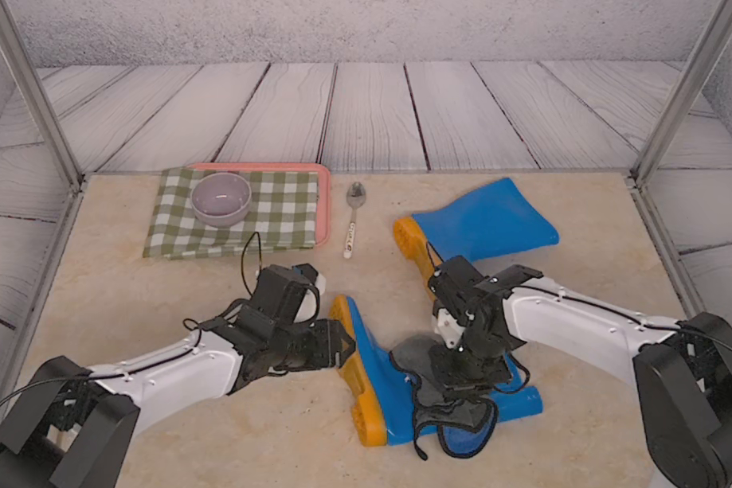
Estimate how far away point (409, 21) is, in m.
1.022
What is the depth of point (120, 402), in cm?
48.5
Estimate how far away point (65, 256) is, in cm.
111.3
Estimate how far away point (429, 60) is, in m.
1.077
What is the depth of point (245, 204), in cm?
110.2
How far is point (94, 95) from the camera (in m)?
1.131
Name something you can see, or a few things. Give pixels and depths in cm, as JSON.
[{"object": "purple bowl", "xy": [221, 199], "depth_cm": 113.9}, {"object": "pink tray", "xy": [322, 170], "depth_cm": 122.9}, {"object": "green checkered cloth", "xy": [283, 214], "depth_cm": 116.3}, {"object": "metal spoon white handle", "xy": [355, 193], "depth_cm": 118.1}]
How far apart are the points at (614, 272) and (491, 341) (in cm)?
46.5
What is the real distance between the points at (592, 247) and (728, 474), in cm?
68.5
